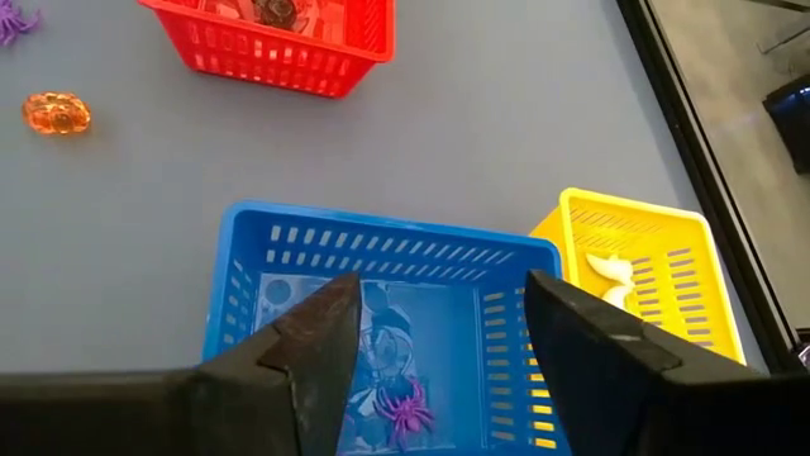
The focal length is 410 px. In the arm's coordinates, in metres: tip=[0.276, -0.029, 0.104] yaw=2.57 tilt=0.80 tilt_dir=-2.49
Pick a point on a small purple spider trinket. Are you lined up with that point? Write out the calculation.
Small purple spider trinket: pixel (403, 408)
Spot straight below the gripper: (351, 340)
Offset right in the picture: about 0.026 m
Offset up in the picture: about -0.032 m
Picture right, in the arm's axes = (cos(yaw), sin(yaw)) = (cos(2.57), sin(2.57)) = (-0.841, 0.541)
Picture up, in the arm's axes = (-sin(yaw), cos(yaw)) = (-0.541, -0.841)
Move = offset right * picture right + offset up * picture up = 0.026 * (-0.841, 0.541) + (-0.032) * (-0.541, -0.841) = (-0.005, 0.041) m
Goal = tip + move = (0.276, -0.029) + (-0.005, 0.041) = (0.271, 0.012) m
Length of the move = sqrt((-0.005)^2 + 0.041^2) = 0.041 m
Lined up (within 0.02 m)? 0.041 >= 0.02, so no
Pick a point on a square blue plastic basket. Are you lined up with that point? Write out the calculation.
Square blue plastic basket: pixel (381, 332)
Spot straight below the gripper: (351, 340)
Offset right in the picture: about 0.016 m
Offset up in the picture: about 0.005 m
Picture right, in the arm's axes = (cos(yaw), sin(yaw)) = (cos(2.57), sin(2.57)) = (-0.841, 0.541)
Picture up, in the arm's axes = (-sin(yaw), cos(yaw)) = (-0.541, -0.841)
Move = offset right * picture right + offset up * picture up = 0.016 * (-0.841, 0.541) + 0.005 * (-0.541, -0.841) = (-0.016, 0.004) m
Goal = tip + move = (0.276, -0.029) + (-0.016, 0.004) = (0.260, -0.025) m
Length of the move = sqrt((-0.016)^2 + 0.004^2) = 0.016 m
Lined up (within 0.02 m)? 0.016 < 0.02, so yes
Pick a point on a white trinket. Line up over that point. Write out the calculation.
White trinket: pixel (614, 271)
Spot straight below the gripper: (351, 340)
Offset right in the picture: about 0.174 m
Offset up in the picture: about 0.050 m
Picture right, in the arm's axes = (cos(yaw), sin(yaw)) = (cos(2.57), sin(2.57)) = (-0.841, 0.541)
Picture up, in the arm's axes = (-sin(yaw), cos(yaw)) = (-0.541, -0.841)
Move = offset right * picture right + offset up * picture up = 0.174 * (-0.841, 0.541) + 0.050 * (-0.541, -0.841) = (-0.173, 0.052) m
Goal = tip + move = (0.276, -0.029) + (-0.173, 0.052) = (0.103, 0.023) m
Length of the move = sqrt((-0.173)^2 + 0.052^2) = 0.181 m
Lined up before moving (within 0.02 m)? 0.181 >= 0.02, so no
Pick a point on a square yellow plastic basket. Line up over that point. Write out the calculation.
Square yellow plastic basket: pixel (646, 267)
Spot straight below the gripper: (351, 340)
Offset right in the picture: about 0.198 m
Offset up in the picture: about 0.054 m
Picture right, in the arm's axes = (cos(yaw), sin(yaw)) = (cos(2.57), sin(2.57)) = (-0.841, 0.541)
Picture up, in the arm's axes = (-sin(yaw), cos(yaw)) = (-0.541, -0.841)
Move = offset right * picture right + offset up * picture up = 0.198 * (-0.841, 0.541) + 0.054 * (-0.541, -0.841) = (-0.196, 0.062) m
Goal = tip + move = (0.276, -0.029) + (-0.196, 0.062) = (0.080, 0.033) m
Length of the move = sqrt((-0.196)^2 + 0.062^2) = 0.206 m
Lined up before moving (within 0.02 m)? 0.206 >= 0.02, so no
